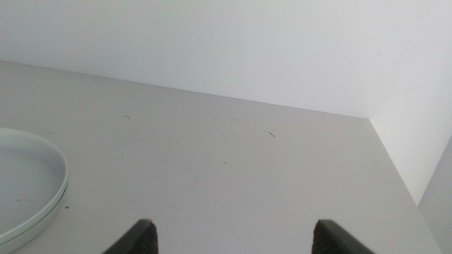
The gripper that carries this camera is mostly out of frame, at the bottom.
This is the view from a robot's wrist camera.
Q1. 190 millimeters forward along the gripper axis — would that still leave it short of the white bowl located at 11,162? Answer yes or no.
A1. yes

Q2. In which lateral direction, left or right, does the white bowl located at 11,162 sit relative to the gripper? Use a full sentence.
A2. Measured against the claw, the white bowl located at 11,162 lies left.

